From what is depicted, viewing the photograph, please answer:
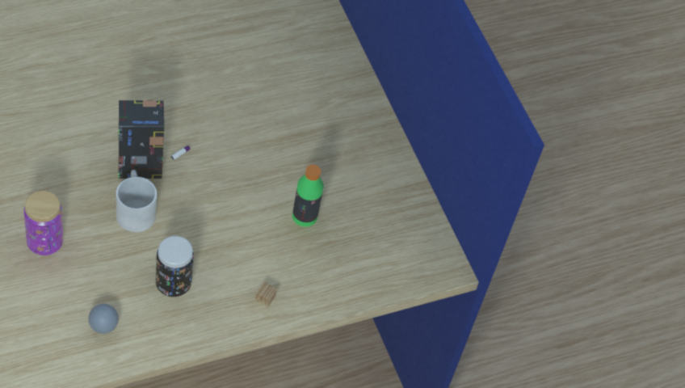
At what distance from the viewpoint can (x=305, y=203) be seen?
2873mm

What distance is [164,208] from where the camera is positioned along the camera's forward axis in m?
2.920

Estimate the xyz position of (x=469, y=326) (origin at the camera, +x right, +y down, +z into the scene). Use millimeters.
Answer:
(268, 280, 3046)

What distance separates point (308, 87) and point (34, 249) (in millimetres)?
716

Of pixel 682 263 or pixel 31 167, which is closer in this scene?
pixel 31 167

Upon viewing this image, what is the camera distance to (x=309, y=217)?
9.560ft

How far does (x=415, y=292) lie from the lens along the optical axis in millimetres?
2881

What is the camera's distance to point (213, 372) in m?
3.467

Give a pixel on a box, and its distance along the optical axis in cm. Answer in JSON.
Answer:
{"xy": [140, 138], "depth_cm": 284.7}

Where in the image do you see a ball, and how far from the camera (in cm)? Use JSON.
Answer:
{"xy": [103, 318], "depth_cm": 269.5}

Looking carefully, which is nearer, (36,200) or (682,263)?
(36,200)

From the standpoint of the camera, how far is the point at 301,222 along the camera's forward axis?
2.928m

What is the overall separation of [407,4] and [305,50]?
0.358m

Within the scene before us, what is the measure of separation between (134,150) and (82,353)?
0.427 m

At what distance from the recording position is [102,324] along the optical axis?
269.6 centimetres

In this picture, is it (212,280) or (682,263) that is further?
(682,263)

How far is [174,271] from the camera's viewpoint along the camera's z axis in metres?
2.720

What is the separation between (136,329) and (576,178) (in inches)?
63.60

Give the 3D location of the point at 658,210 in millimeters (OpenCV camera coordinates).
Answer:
(860, 45, 3928)
